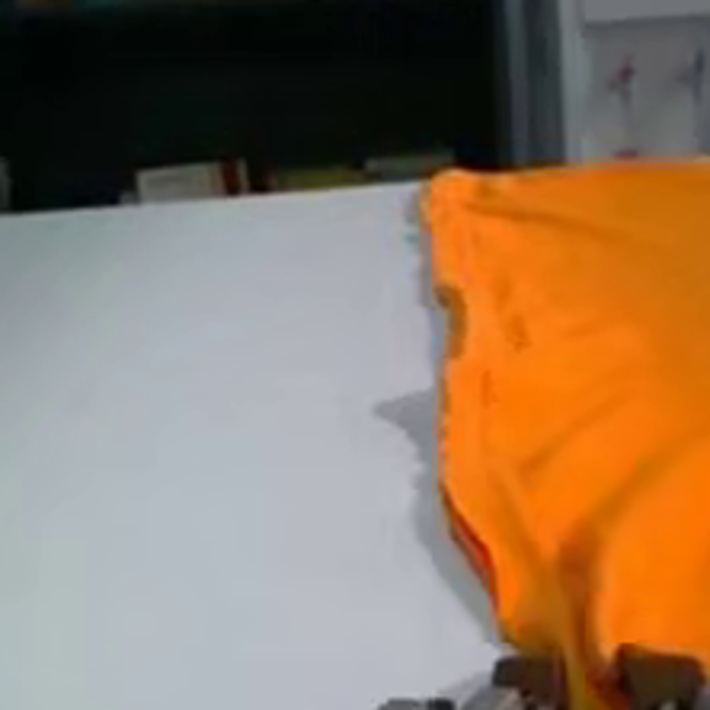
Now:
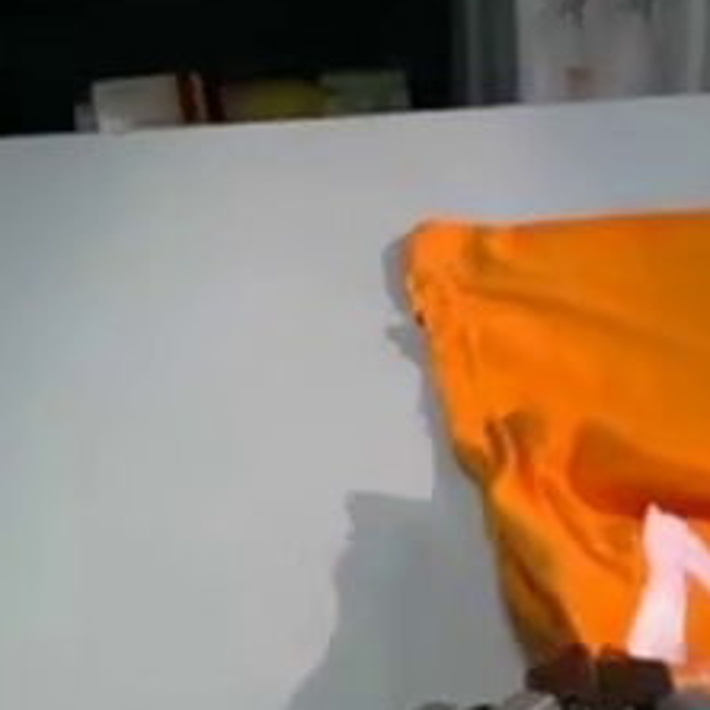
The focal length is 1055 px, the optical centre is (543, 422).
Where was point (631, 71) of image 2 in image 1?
[680, 148]
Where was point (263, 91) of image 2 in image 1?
[308, 177]
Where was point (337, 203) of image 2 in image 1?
[351, 274]
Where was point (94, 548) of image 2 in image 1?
out of view
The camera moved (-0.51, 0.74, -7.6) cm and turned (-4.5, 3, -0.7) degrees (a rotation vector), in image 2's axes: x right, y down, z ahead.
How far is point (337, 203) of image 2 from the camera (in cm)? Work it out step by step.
Same point in image 1: (351, 274)
Lens distortion: small
Corrected for the turn = (351, 274) rotated by (4.5, -3, 0.7) degrees = (292, 183)
Disparity in x = 292 - 337 = -45 px
Pixels from centre = 292 - 543 = -251 px
Depth = (focal length · move right - pixels from centre · move ahead) / disparity = (1055 · (-0.51) - (-251) · (-7.6)) / (-45) = (-538.05 - 1907.6) / (-45) = -2445.65 / (-45) = 54.3 cm
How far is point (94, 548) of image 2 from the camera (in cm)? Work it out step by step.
Same point in image 1: out of view, so can't triangulate
Depth ≈ 31.1 cm
